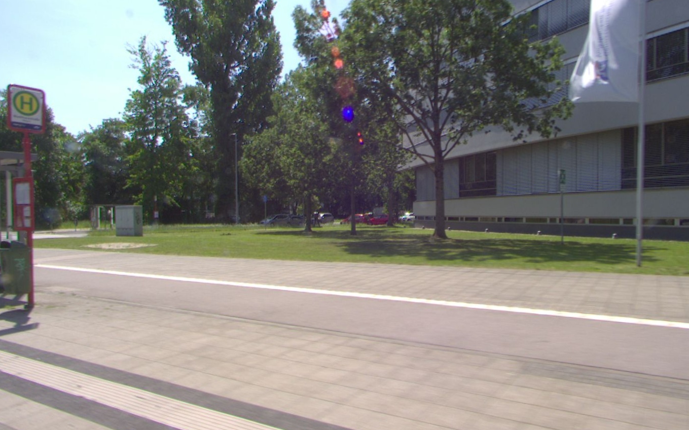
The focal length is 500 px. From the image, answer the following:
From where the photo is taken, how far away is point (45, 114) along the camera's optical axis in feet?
25.5

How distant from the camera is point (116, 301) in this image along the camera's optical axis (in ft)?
25.7

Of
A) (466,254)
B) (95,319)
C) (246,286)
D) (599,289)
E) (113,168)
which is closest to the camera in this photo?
(95,319)

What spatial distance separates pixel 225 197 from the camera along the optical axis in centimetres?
6694

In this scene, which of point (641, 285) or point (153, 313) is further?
point (641, 285)

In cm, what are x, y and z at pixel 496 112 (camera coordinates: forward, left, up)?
(1705, -530, 344)

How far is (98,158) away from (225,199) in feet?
58.3

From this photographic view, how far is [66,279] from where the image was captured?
34.4ft

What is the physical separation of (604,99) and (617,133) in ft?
44.6

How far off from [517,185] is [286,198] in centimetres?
1762

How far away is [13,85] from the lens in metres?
7.41

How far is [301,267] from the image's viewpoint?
36.8 feet

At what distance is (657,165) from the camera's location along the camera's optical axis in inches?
786

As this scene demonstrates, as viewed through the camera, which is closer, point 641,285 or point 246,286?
point 641,285

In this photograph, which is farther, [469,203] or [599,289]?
[469,203]

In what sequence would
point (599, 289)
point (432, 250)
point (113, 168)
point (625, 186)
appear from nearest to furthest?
point (599, 289) < point (432, 250) < point (625, 186) < point (113, 168)

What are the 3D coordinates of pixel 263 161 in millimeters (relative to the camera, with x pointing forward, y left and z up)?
(36386, 5727, 3665)

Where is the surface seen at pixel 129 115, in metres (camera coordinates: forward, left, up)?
(60.03, 24.94, 11.09)

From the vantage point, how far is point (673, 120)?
62.6 feet

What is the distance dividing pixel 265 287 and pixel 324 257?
4.55 m

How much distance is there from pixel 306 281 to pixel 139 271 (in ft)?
14.7

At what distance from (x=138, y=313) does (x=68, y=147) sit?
203 feet

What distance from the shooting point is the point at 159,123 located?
59.9 meters
